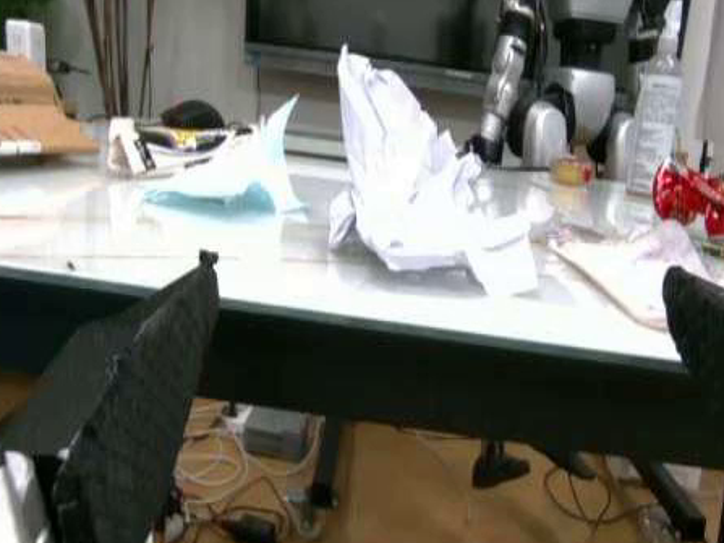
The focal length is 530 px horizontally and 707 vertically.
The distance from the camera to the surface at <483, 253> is 30 centimeters.
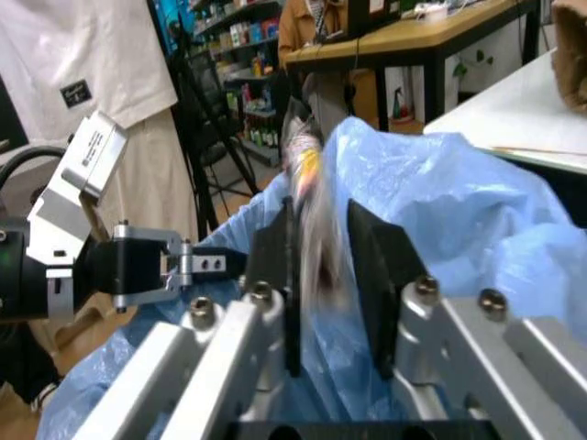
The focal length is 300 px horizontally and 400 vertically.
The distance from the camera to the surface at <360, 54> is 125 centimeters.
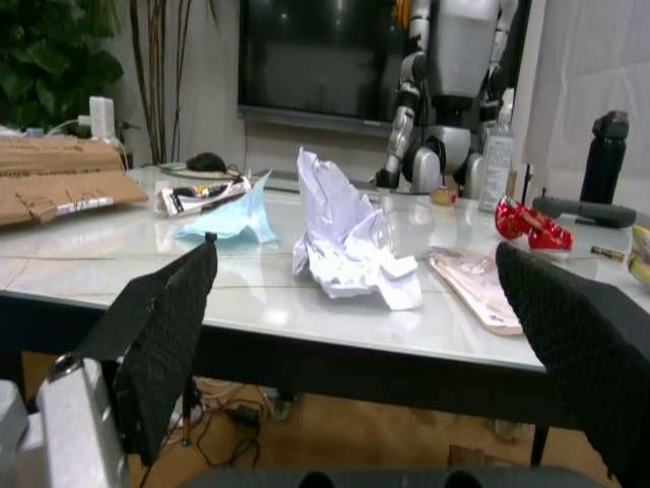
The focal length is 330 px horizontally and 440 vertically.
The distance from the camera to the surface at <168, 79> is 253 centimeters.
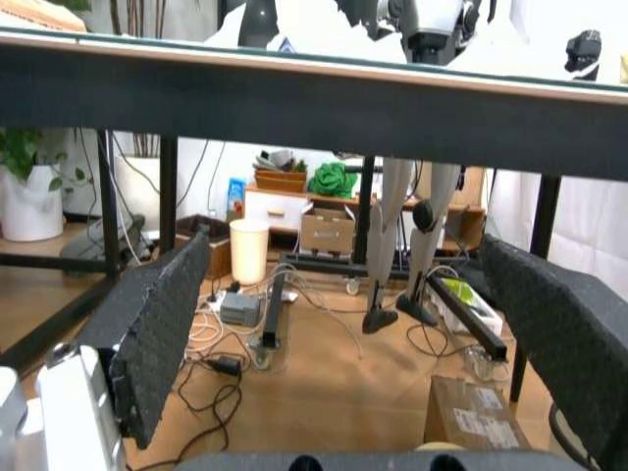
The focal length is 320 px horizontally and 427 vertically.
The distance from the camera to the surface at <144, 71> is 22 centimeters.
